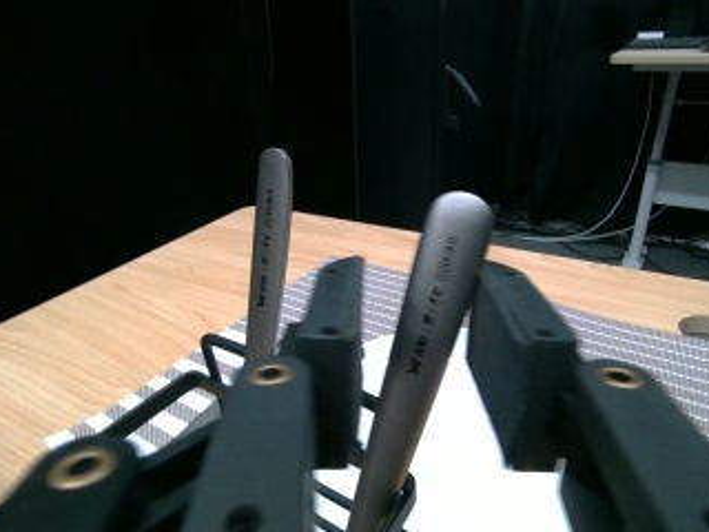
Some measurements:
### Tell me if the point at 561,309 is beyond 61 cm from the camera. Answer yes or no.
no

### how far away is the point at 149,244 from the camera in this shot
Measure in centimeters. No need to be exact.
The estimated depth of the point at 149,244 from the camera is 133 cm.

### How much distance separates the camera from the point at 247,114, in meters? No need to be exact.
The range from the camera to the point at 247,114 is 1.42 m.

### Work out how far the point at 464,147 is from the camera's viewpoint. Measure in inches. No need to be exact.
The distance from the camera to the point at 464,147 is 66 in.

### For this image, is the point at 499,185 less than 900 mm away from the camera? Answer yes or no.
no

